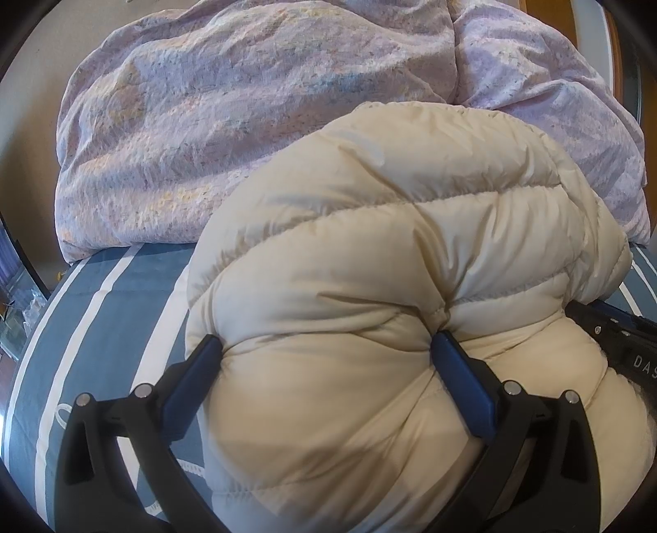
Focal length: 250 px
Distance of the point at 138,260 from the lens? 24.8 cm.
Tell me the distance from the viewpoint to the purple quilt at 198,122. Depth: 20.3 cm.
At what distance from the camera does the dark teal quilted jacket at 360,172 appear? The camera can't see the dark teal quilted jacket from here.
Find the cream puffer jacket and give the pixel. 390,254
